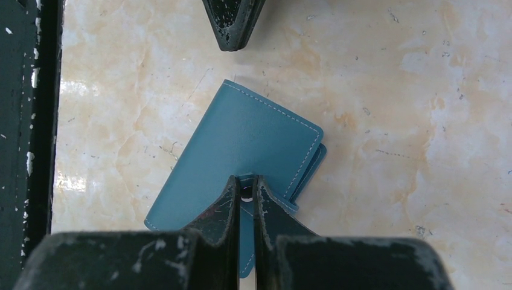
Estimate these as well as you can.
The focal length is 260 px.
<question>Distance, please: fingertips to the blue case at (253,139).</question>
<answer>approximately 2.5 cm</answer>
